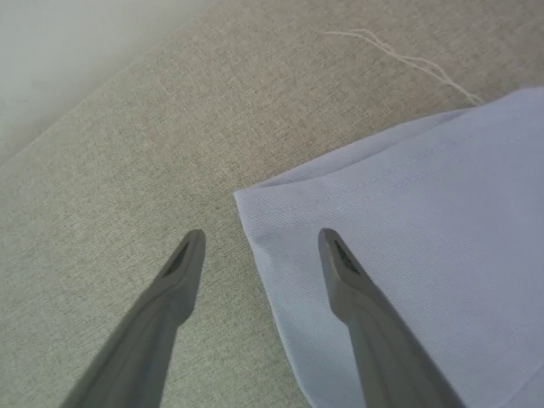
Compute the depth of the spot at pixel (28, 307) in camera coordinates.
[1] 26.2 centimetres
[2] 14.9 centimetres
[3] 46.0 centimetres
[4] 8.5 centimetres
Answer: 2
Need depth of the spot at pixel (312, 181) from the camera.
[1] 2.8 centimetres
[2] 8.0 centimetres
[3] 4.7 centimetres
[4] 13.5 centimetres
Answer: 4
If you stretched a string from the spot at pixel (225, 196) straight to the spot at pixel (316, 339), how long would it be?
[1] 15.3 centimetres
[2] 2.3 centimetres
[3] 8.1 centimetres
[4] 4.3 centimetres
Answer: 3
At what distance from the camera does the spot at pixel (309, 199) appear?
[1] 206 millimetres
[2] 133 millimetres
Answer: 2
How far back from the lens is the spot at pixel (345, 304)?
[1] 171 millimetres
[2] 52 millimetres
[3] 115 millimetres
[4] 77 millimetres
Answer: 4
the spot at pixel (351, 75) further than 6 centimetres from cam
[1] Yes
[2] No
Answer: 1
